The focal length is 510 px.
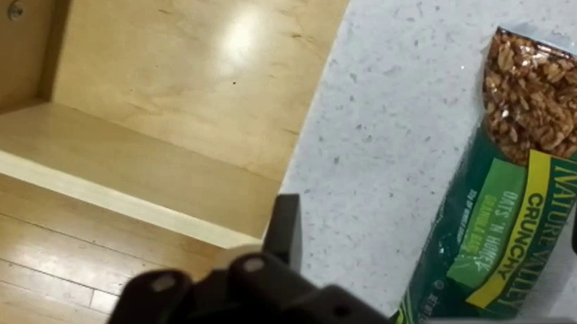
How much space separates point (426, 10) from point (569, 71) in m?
0.06

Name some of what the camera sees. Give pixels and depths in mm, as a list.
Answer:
- wooden drawer (190,33): 350 mm
- green Nature Valley granola bar (509,222): 182 mm

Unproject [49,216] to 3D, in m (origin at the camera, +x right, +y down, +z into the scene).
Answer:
(-0.536, 0.123, 1.223)

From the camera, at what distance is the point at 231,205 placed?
0.32 metres

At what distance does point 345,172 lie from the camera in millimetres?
207

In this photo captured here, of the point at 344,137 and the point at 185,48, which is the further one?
the point at 185,48

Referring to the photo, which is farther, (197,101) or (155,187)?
(197,101)

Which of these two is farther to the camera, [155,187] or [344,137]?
[155,187]

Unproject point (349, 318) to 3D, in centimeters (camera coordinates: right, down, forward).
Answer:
(1.1, 2.7, 8.8)

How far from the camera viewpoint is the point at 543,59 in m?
0.17

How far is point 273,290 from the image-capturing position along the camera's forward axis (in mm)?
104

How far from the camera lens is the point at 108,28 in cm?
35.5

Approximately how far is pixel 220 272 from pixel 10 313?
4.612 feet

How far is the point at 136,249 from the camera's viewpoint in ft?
4.02

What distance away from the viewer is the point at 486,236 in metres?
0.18

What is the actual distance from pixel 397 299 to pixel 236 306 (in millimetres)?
131

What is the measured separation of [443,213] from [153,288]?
12.8 cm

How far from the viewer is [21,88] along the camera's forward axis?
1.153ft
